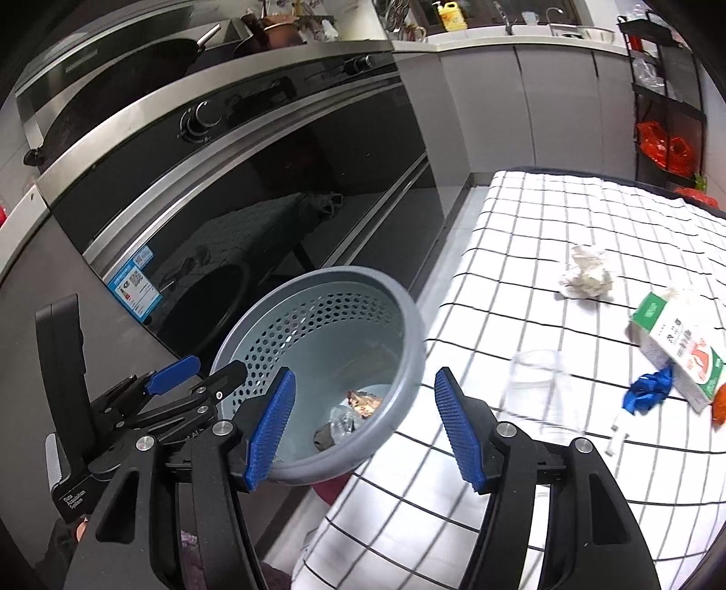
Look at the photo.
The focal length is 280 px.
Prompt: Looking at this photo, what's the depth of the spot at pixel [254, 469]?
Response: Looks like 6.5 cm.

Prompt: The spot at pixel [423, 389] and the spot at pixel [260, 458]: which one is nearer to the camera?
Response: The spot at pixel [260, 458] is closer.

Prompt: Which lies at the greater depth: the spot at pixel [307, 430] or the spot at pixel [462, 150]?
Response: Looks like the spot at pixel [462, 150].

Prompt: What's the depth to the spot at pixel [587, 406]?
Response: 16.0 cm or so.

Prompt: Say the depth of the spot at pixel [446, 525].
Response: 14.7 cm or so.

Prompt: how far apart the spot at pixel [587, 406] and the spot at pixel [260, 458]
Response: It's about 23.0 cm.

